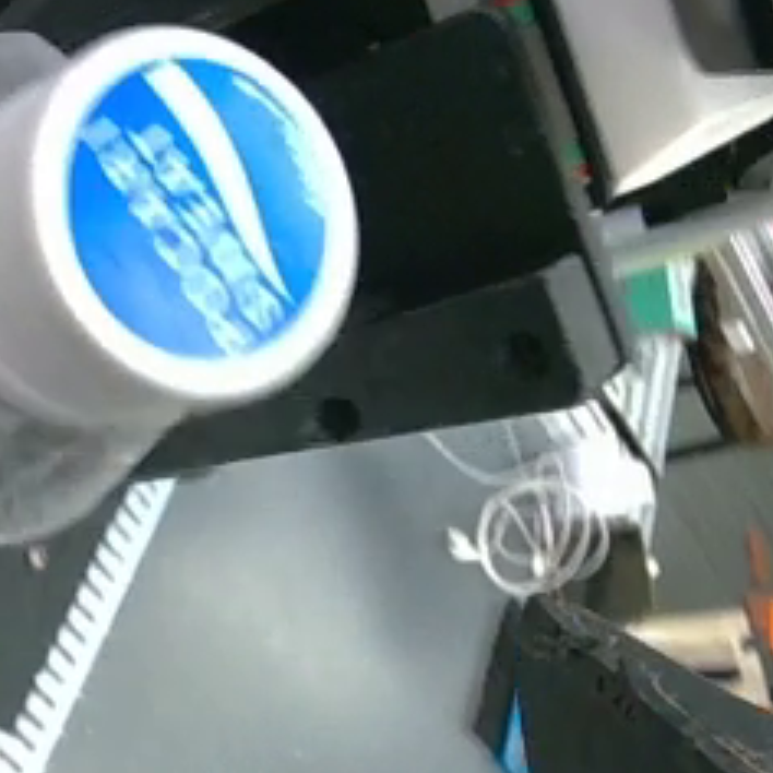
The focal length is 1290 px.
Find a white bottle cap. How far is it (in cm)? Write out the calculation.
Location: (145, 224)
Edges: (56, 76), (220, 405)
Size in the image = sqrt((220 - 56)^2 + (405 - 76)^2) = 368 px
Physical size ≈ 2.7 cm
Depth = focal length * physical size / size in the image = 1290 * 2.7 / 368 = 9.5 cm
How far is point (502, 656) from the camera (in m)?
0.824
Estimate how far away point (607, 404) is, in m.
1.011
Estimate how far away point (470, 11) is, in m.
0.192
